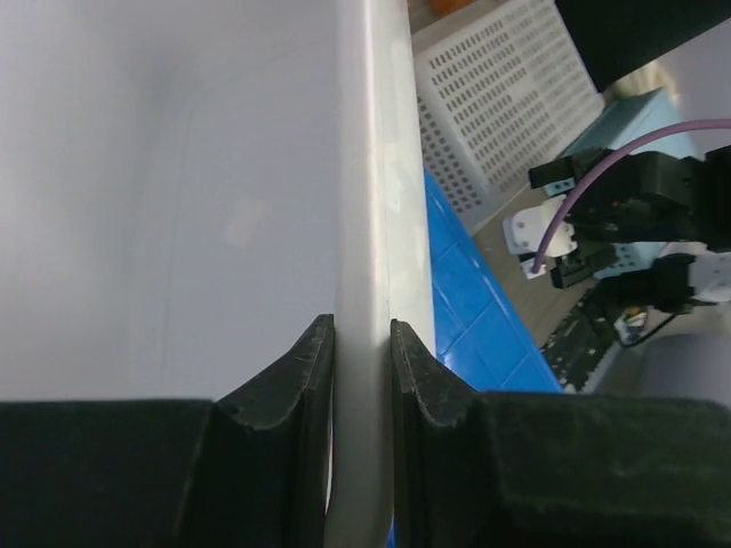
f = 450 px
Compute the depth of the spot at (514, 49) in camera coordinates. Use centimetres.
54.3 cm

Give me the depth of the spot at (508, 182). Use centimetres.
51.8 cm

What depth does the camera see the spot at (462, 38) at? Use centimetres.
50.8 cm

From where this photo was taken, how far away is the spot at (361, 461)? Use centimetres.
11.1 cm

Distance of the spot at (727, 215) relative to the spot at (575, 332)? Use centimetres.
36.7 cm

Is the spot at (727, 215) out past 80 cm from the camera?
no

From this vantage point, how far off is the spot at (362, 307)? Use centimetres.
12.5 cm

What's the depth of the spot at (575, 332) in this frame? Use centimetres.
70.0 cm

